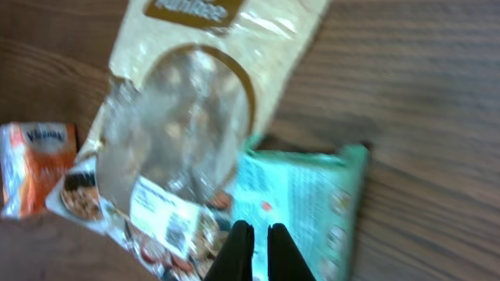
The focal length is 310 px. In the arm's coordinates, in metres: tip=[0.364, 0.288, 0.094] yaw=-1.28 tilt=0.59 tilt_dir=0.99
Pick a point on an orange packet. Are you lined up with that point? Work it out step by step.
Orange packet: at (37, 143)
Going straight down, the gripper lands at: (323, 195)
Error right in the picture ≈ -0.234 m
Error up in the picture ≈ 0.019 m
Picture right, in the arm's axes = (cos(yaw), sin(yaw)) = (cos(-1.28), sin(-1.28)) = (0.287, -0.958)
Picture up, in the arm's axes = (-sin(yaw), cos(yaw)) = (0.958, 0.287)
Move = error right × picture right + error up × picture up = -0.234 × (0.287, -0.958) + 0.019 × (0.958, 0.287) = (-0.049, 0.230) m
Goal = tip + move = (0.364, 0.288) + (-0.049, 0.230) = (0.315, 0.518) m
Length of the move = √((-0.049)² + 0.230²) = 0.235 m
Lined up (within 0.02 m)? 0.235 ≥ 0.02, so no
